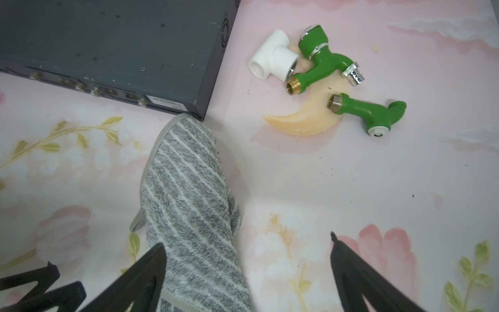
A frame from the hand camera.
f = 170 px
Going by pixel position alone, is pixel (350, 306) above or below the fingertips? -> below
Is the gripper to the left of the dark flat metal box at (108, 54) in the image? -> no
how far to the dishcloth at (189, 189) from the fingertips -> approx. 0.11 meters
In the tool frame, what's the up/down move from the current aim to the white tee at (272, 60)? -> up 0.09 meters
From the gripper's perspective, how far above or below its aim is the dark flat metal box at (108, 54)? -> up 0.09 meters
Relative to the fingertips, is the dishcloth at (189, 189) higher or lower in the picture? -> higher
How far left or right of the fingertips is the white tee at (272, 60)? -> right 0.03 meters
